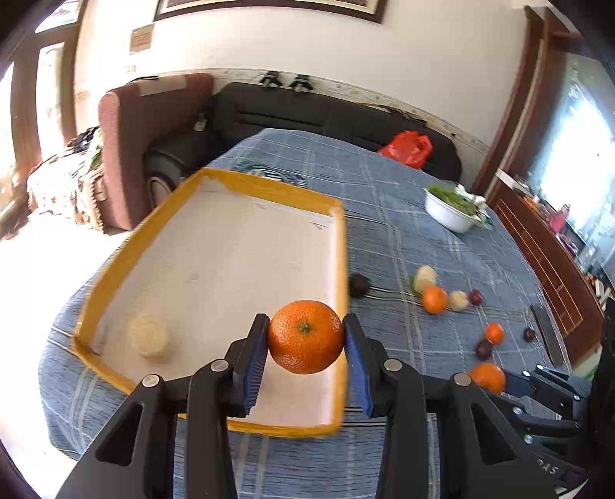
(1) Of pixel (133,171) and the orange at pixel (306,337), which has the smaller depth? Tell me briefly.
Solution: Going with the orange at pixel (306,337).
(2) Which is the more distant of pixel (305,262) and pixel (326,108)? Tell me briefly.
Solution: I'd go with pixel (326,108).
(3) Need to know the nearer one: pixel (472,356) or pixel (161,144). Tell me briefly.
Solution: Pixel (472,356), by the look of it.
(4) Tell me the distance from the camera to pixel (198,222). (Unit: millimetres) Tell me briefly.
Solution: 295 mm, roughly.
(5) Distance of pixel (198,222) relative to the orange at pixel (306,337), in millimetres? Tell me briefly.
Solution: ~257 mm
(6) Compute the depth of pixel (204,326) in camera coordinates. (Unit: millimetres) Tell me briefly.
Solution: Somewhere near 203 mm.
